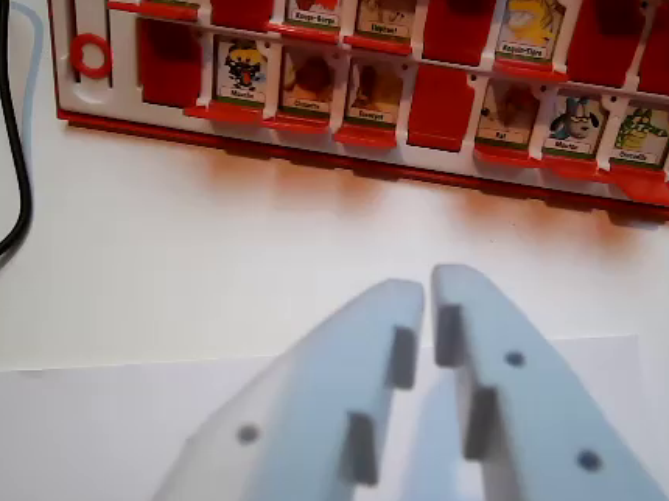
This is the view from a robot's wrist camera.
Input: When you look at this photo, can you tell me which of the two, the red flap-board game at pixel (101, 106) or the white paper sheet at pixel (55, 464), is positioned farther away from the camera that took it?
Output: red flap-board game
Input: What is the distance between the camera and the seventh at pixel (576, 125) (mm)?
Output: 245
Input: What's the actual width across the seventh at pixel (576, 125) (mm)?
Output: 22
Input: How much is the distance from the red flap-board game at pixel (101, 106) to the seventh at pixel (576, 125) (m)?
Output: 0.225
